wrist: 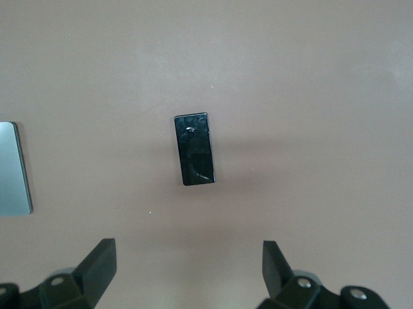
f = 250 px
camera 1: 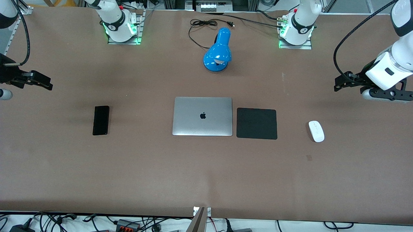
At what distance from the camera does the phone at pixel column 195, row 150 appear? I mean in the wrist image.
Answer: Estimated at 0.552 m.
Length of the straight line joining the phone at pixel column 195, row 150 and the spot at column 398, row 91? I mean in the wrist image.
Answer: Just about 0.463 m.
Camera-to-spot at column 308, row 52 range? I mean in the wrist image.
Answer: It's roughly 0.520 m from the lens.
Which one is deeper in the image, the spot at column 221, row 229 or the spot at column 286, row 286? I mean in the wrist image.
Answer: The farther one is the spot at column 221, row 229.
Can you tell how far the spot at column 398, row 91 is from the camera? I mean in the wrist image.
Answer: About 0.540 m from the camera.
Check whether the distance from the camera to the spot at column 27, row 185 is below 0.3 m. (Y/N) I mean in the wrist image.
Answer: N
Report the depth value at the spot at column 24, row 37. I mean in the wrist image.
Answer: The spot at column 24, row 37 sits about 0.500 m away.
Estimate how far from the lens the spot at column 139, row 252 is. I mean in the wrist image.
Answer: It's 0.599 m away.
